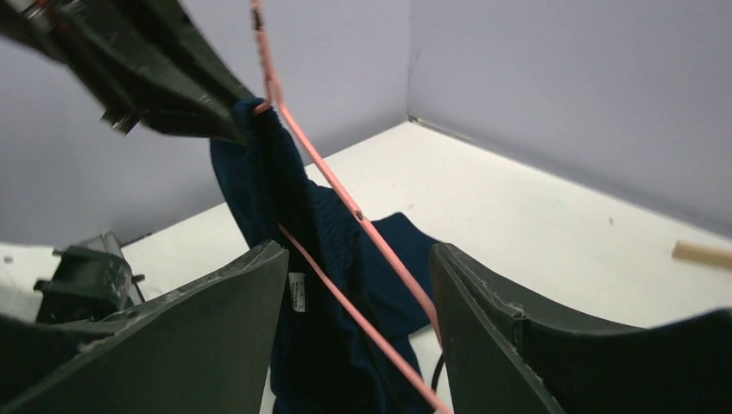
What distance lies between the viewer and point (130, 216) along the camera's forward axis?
2.179 ft

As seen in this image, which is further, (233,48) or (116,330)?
(233,48)

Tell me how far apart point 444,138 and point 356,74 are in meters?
0.253

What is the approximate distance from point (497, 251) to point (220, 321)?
53.5cm

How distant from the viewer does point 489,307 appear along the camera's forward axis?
0.084m

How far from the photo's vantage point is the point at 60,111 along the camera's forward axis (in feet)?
1.748

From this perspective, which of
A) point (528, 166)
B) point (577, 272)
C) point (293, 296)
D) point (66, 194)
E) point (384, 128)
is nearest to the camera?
point (293, 296)

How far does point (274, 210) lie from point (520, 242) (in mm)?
449

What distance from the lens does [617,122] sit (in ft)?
2.063

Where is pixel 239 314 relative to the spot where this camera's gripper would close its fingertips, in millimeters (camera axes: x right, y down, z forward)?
(-30, 10, -53)

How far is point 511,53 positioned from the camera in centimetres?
71.9

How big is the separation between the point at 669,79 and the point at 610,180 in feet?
0.629

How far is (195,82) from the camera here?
23.2cm

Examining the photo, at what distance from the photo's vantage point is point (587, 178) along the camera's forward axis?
0.702 m

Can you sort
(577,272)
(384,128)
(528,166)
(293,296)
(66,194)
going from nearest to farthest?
1. (293,296)
2. (577,272)
3. (66,194)
4. (528,166)
5. (384,128)

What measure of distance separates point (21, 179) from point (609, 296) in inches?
33.06

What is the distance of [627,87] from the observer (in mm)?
594

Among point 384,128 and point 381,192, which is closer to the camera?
point 381,192

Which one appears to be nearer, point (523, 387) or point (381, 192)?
point (523, 387)

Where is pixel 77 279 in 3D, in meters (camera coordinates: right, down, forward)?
(-0.281, 0.073, 0.361)

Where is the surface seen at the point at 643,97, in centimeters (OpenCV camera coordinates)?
(44.5, -17.0, 58.4)

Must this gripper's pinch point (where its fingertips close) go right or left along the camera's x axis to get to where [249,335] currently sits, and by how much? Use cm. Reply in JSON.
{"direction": "left", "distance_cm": 3.0}

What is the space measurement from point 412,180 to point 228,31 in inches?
16.72

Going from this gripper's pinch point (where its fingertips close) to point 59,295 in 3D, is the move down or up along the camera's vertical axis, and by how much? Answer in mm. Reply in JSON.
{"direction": "down", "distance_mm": 66}

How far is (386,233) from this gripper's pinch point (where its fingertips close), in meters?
0.459

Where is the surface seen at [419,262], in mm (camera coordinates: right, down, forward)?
(84, 85, 548)

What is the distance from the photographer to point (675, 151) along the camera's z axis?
58.3 centimetres
